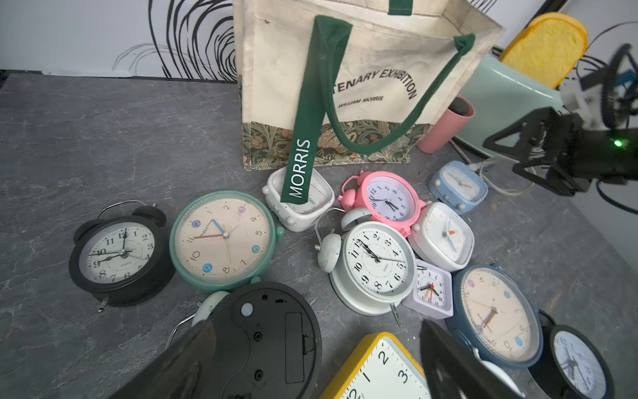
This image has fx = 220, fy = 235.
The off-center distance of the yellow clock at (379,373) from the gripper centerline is 7.0 cm to the right.
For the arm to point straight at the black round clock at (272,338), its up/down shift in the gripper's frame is 12.6 cm down.
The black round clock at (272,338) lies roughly 15.5 cm from the fingertips.
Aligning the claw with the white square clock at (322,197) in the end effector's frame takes 0.9 cm to the right and 6.4 cm down.
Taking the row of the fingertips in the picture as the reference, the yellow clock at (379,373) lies below it.
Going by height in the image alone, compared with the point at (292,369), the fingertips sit higher.
